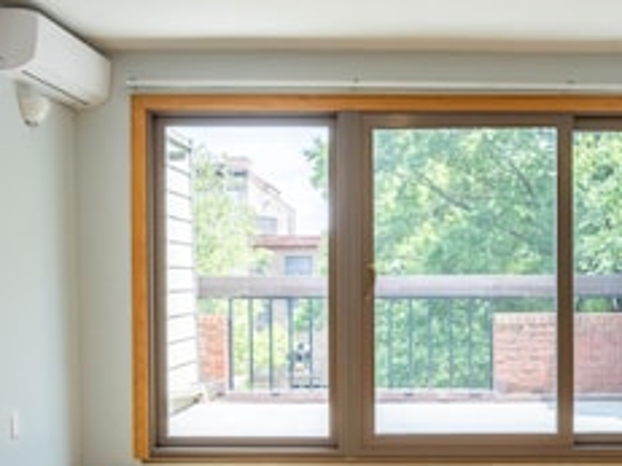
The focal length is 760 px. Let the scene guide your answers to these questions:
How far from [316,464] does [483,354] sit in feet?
3.44

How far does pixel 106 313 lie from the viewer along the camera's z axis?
421 centimetres

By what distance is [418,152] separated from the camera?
13.2ft

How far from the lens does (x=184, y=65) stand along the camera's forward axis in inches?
163

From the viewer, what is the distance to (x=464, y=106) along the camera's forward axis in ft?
12.9

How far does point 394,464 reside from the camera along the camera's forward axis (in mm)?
3970

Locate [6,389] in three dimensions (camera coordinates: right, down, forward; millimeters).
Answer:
(-1262, 678, 3582)

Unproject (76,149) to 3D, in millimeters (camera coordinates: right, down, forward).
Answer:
(-1151, -425, 4239)

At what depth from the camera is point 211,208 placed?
4.33 meters

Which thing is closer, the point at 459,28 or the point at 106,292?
the point at 459,28

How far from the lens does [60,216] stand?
4.10 m

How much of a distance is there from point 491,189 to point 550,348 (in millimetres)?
899

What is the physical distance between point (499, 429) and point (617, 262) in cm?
109

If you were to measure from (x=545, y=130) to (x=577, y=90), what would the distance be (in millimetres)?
274

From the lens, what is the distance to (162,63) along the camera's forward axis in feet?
13.7

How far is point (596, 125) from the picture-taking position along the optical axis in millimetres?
3862

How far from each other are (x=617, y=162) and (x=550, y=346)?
1.04 meters

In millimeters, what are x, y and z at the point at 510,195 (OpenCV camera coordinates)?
(1073, -199, 3929)

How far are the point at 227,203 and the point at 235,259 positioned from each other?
0.31m

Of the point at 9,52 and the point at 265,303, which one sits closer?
the point at 9,52
